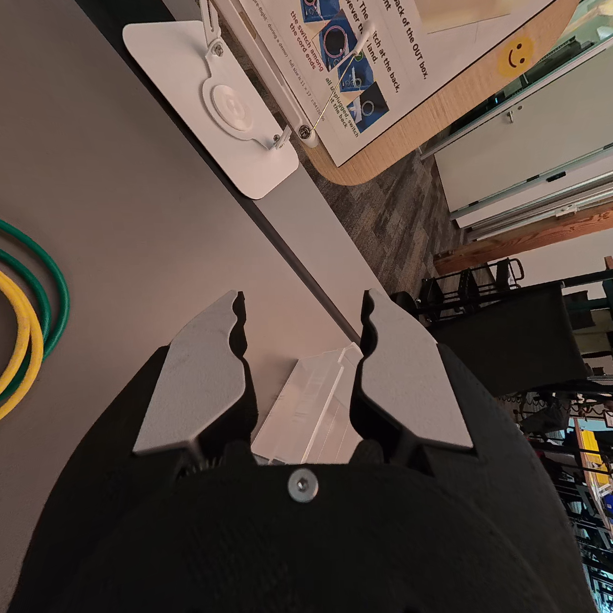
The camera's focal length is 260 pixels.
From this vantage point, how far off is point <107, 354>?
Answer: 0.227 meters
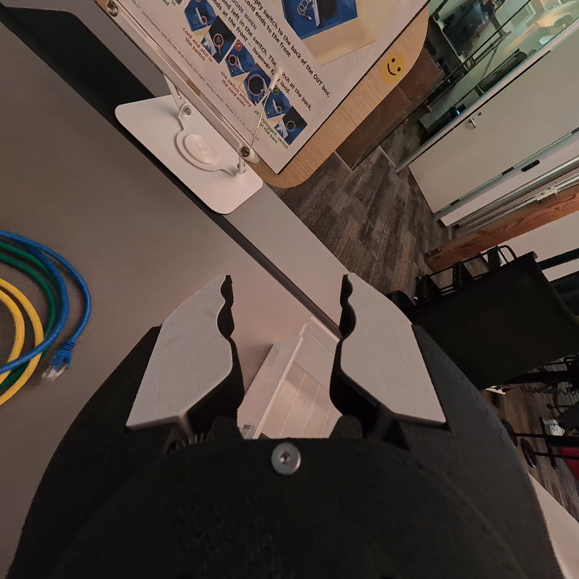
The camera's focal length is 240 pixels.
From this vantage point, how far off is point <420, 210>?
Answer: 3.458 meters
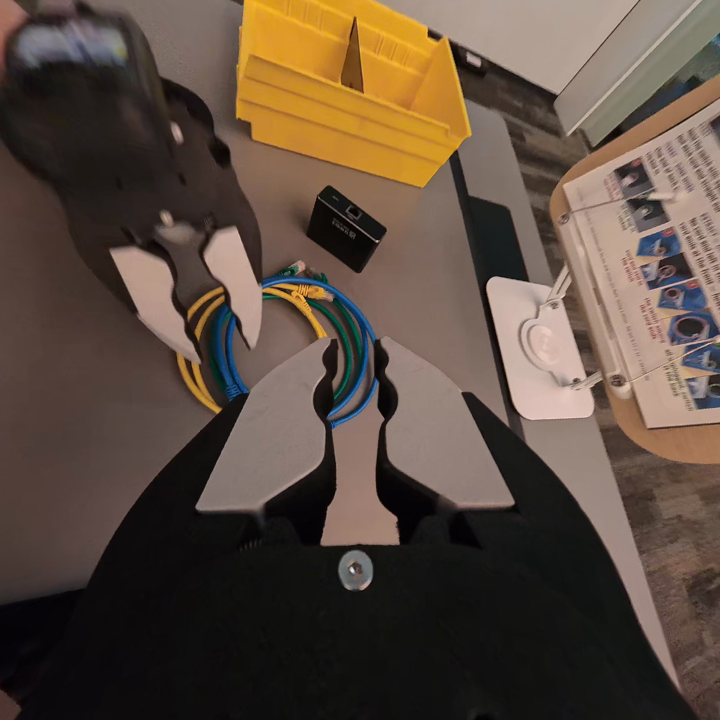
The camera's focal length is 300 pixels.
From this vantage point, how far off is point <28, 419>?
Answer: 0.235 meters
